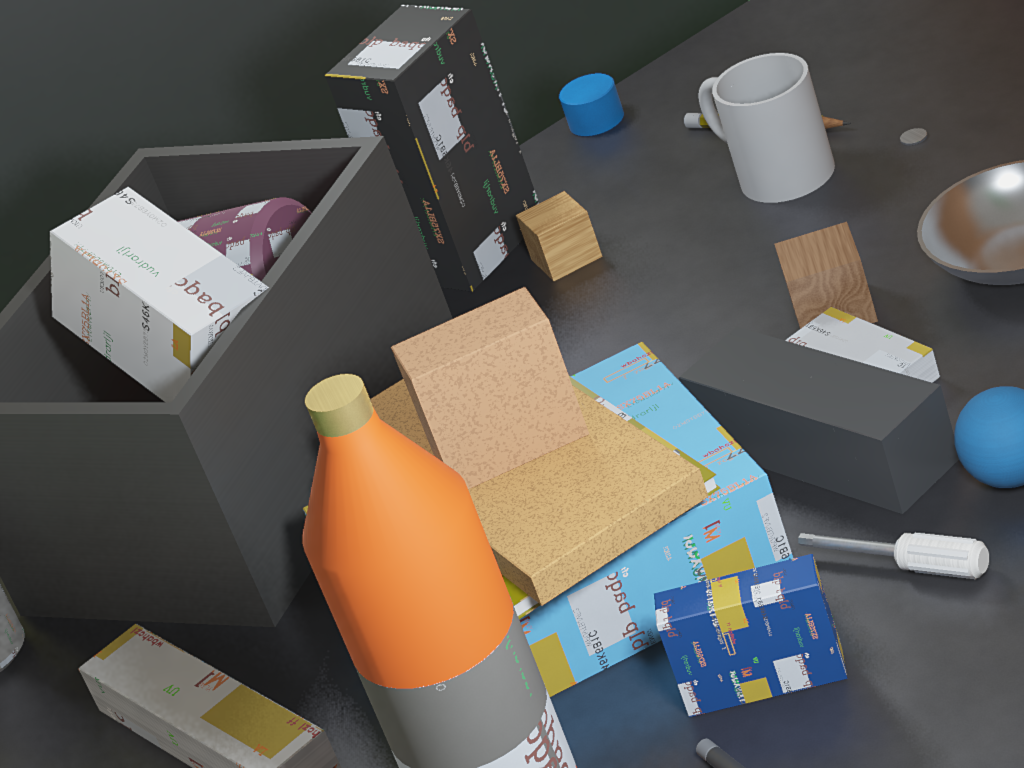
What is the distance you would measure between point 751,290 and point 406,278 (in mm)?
234

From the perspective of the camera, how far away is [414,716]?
1.47 metres

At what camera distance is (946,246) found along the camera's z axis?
189.3cm

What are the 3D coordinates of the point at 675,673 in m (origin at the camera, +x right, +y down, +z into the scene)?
(0.091, 0.161, 1.592)

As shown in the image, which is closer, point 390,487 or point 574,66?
point 390,487

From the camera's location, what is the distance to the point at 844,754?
154.9cm

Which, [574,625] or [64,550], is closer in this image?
[574,625]

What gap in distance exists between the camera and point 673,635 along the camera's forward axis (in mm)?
1577

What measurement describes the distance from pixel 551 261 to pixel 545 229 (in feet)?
0.08

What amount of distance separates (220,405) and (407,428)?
0.12 meters

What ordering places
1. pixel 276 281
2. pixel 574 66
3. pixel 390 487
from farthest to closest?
pixel 574 66 > pixel 276 281 > pixel 390 487

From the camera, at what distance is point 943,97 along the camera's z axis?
2.08 metres

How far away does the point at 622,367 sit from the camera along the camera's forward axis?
5.838 ft

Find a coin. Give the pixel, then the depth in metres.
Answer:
[913, 136], 2.041 metres

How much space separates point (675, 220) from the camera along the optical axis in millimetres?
2050

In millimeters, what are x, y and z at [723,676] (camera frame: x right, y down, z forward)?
(118, 163, 1594)

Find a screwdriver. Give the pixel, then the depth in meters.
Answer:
[917, 552], 1.638 meters

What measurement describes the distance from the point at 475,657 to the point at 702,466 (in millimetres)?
255

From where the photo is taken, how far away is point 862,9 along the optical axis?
2220mm
